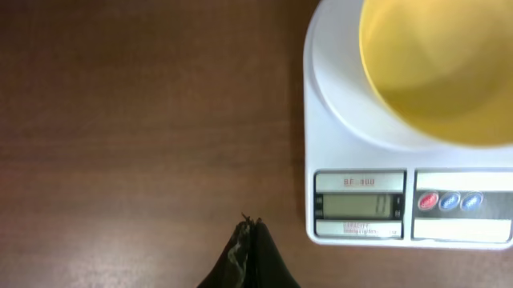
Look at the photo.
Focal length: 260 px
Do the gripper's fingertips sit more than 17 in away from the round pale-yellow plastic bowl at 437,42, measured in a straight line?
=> nope
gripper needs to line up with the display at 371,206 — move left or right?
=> right
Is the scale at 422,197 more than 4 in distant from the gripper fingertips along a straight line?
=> yep
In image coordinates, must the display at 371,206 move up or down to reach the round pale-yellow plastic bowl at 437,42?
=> up
